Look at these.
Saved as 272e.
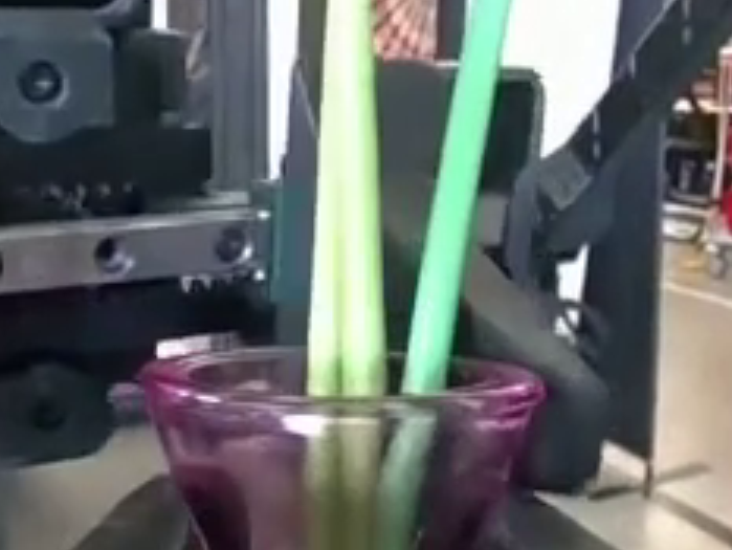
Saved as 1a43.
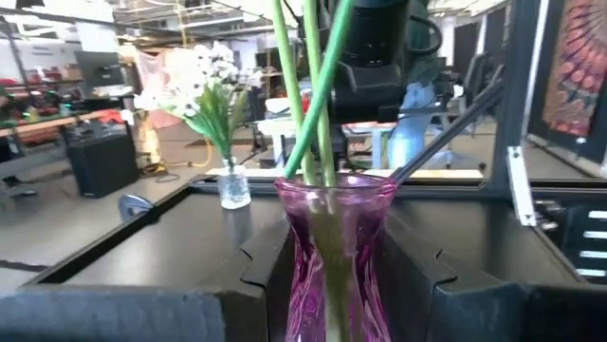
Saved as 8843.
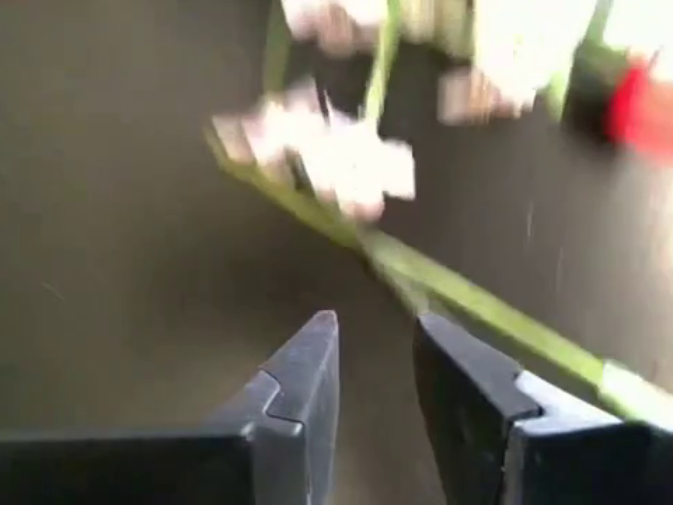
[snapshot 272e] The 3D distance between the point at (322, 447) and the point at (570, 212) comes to 0.74 m.
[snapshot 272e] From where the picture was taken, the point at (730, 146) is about 4.68 m away.
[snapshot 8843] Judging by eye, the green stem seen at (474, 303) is 0.19 m from the camera.
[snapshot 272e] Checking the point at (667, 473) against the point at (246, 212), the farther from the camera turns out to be the point at (667, 473).
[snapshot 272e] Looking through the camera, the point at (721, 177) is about 4.73 m away.
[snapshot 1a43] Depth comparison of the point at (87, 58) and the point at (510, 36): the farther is the point at (87, 58).
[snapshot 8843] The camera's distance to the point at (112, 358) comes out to 0.16 m.
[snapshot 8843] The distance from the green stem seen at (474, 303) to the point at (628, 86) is 0.10 m.
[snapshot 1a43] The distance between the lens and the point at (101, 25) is 4.28 m.
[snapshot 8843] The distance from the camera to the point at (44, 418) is 0.16 m.
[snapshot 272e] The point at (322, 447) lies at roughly 0.08 m from the camera.
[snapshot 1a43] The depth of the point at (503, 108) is 0.57 m.
